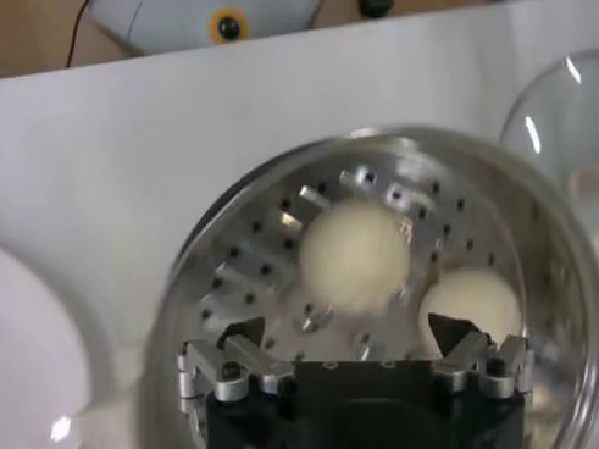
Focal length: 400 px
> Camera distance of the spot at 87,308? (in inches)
roughly 15.9 in
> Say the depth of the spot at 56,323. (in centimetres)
roughly 38.0 cm
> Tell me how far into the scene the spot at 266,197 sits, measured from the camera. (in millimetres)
roughly 272 mm
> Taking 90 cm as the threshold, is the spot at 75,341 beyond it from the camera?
no
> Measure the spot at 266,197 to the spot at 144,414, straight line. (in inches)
roughly 5.8 in
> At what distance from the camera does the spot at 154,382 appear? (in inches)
roughly 9.3 in
